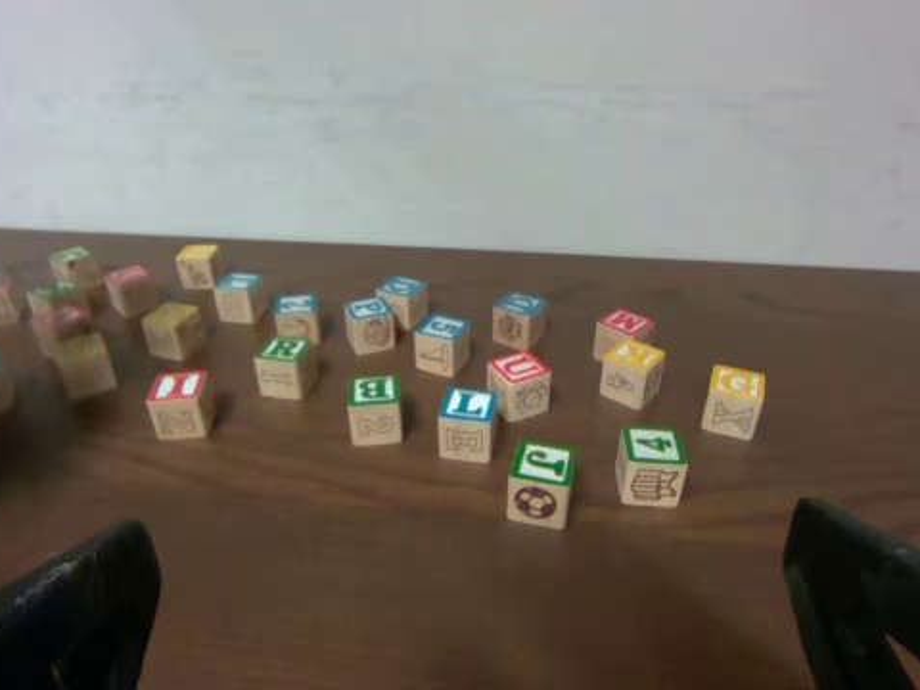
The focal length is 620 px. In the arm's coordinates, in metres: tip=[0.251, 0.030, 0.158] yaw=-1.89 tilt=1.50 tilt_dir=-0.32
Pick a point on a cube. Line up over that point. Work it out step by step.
Cube: pixel (545, 462)
Where the gripper would land: below the picture
Gap right in the picture ≈ 0.043 m
Gap up in the picture ≈ 0.182 m
Picture right, in the arm's axes = (cos(yaw), sin(yaw)) = (cos(-1.89), sin(-1.89)) = (-0.314, -0.949)
Picture up, in the arm's axes = (-sin(yaw), cos(yaw)) = (0.949, -0.314)
Move = gap right × picture right + gap up × picture up = 0.043 × (-0.314, -0.949) + 0.182 × (0.949, -0.314) = (0.159, -0.098) m
Target = tip + move = (0.251, 0.030) + (0.159, -0.098) = (0.410, -0.068) m
Distance to move = √(0.159² + (-0.098)²) = 0.187 m
Lined up before the move (within 0.02 m)? 0.187 ≥ 0.02, so no
